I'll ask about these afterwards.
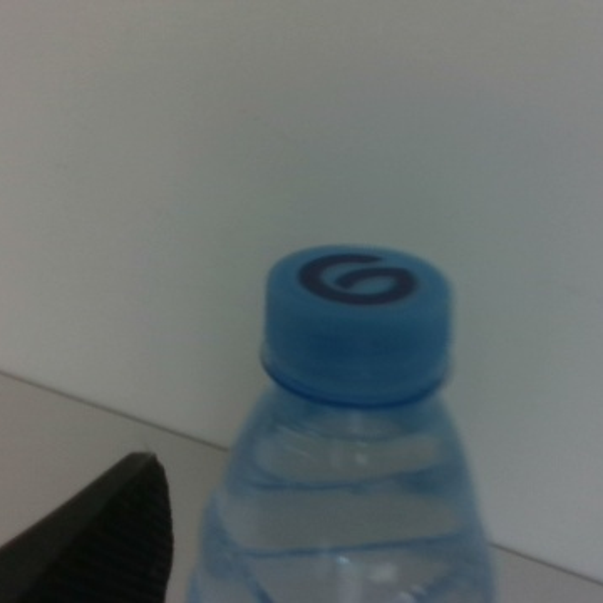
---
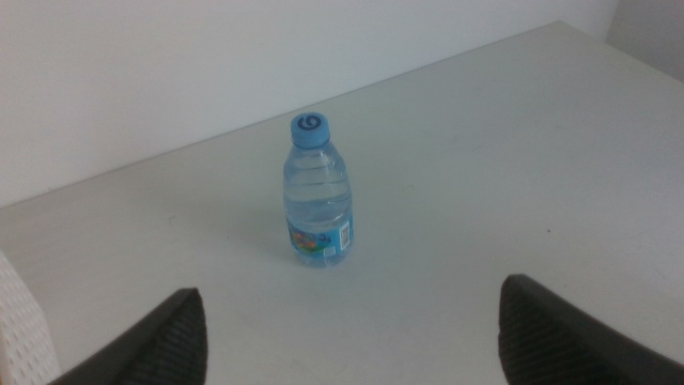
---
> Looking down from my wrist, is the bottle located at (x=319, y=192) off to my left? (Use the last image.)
Yes.
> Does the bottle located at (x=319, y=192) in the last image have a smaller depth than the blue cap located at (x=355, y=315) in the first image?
No.
